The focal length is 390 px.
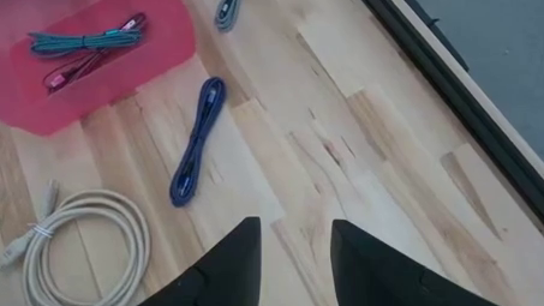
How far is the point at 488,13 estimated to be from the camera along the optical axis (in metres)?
1.570

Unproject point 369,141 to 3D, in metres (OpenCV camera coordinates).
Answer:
(0.112, -0.014, 0.458)

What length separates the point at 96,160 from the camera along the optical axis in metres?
0.475

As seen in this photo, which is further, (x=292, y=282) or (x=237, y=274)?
(x=292, y=282)

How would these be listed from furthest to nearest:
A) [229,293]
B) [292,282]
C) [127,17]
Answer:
[127,17], [292,282], [229,293]

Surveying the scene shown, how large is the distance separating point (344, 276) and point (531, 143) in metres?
1.529

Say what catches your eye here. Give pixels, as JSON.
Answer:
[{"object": "blue cable", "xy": [196, 141]}]

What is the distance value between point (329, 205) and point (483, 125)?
0.636 ft

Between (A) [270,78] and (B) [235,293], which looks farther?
(A) [270,78]

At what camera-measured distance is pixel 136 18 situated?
536mm

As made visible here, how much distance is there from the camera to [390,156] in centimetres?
44.9

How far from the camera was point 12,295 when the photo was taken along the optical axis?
42.0 cm

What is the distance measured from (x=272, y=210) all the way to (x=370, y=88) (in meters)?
0.192

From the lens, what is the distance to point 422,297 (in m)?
0.064

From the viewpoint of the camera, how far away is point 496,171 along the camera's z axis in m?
0.433

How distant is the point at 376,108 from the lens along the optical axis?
1.550ft

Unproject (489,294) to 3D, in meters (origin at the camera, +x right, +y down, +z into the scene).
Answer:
(0.216, 0.141, 0.388)

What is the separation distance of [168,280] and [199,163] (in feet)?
0.444
